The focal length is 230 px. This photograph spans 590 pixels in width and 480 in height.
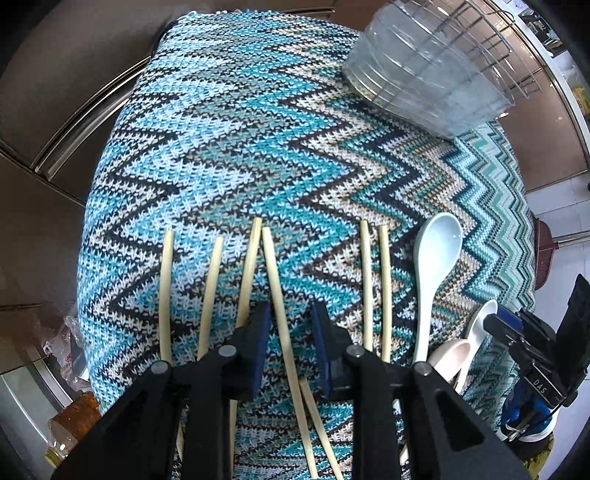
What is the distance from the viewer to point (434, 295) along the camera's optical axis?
14.2cm

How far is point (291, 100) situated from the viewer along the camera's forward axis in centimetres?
14.0

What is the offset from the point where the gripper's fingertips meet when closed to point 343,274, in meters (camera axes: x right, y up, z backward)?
(0.031, 0.019, -0.002)

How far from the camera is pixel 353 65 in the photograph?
13.6 centimetres

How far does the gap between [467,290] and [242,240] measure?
0.197m

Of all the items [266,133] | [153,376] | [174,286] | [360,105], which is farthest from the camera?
[360,105]

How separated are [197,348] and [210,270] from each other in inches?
1.75

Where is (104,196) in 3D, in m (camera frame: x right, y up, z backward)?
(-0.118, 0.033, -0.104)

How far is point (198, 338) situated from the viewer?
0.108 meters

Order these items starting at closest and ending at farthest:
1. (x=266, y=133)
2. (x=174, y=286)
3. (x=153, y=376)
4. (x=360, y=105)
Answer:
(x=153, y=376) → (x=174, y=286) → (x=266, y=133) → (x=360, y=105)

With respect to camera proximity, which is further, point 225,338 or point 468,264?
point 468,264

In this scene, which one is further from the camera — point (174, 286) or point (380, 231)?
point (380, 231)

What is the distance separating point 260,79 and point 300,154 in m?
0.076

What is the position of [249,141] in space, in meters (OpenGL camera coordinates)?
(-0.027, 0.067, -0.129)

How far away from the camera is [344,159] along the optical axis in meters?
0.142

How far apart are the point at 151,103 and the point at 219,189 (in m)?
0.096

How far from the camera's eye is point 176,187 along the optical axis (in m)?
0.116

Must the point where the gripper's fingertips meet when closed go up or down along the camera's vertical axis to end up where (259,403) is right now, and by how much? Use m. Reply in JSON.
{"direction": "down", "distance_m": 0.057}

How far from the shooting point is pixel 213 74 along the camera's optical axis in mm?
129

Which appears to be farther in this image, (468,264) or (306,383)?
(468,264)

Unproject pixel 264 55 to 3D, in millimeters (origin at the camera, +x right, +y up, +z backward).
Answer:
(-23, 165, -141)

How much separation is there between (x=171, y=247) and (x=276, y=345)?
0.079 meters

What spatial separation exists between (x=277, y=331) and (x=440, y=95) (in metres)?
0.208

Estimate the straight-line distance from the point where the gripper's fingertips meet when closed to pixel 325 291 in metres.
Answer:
0.022

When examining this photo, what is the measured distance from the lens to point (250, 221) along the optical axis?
0.124m

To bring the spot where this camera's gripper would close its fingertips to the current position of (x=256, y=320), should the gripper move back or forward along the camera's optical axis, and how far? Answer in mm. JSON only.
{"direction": "back", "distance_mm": 30}

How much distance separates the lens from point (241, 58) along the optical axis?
5.36 inches
